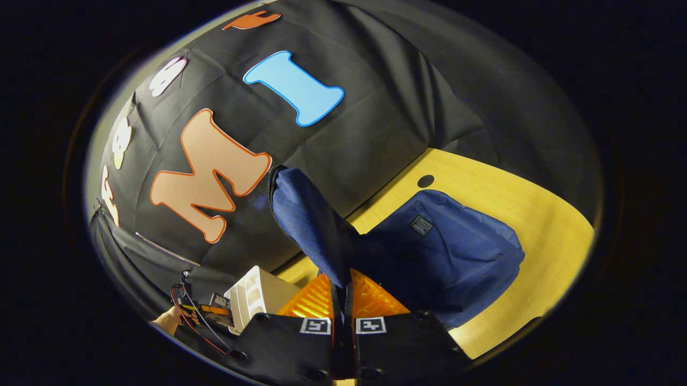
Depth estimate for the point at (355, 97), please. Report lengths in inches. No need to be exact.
I'd say 14in.
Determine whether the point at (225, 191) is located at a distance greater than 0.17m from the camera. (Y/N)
Y.
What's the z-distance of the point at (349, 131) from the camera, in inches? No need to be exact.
Somewhere near 15in.
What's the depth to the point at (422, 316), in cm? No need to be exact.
Depth: 6cm.
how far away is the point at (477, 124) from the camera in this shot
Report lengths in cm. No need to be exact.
Approximately 37cm.
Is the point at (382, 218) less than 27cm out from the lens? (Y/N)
N.
